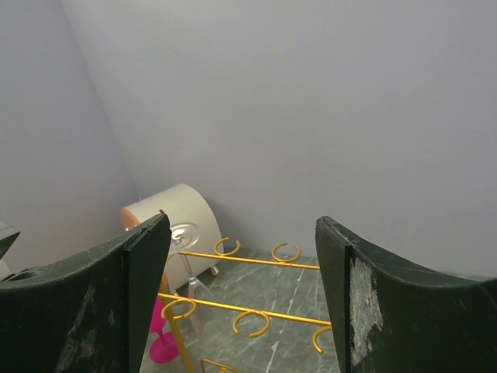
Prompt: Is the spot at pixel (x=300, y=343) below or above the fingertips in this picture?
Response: Below.

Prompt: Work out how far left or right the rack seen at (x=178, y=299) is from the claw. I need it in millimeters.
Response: Left by 78 millimeters.

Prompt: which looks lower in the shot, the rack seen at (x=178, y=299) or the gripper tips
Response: The rack seen at (x=178, y=299).

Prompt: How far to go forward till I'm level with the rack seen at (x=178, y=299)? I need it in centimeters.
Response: ~3.0 centimeters.

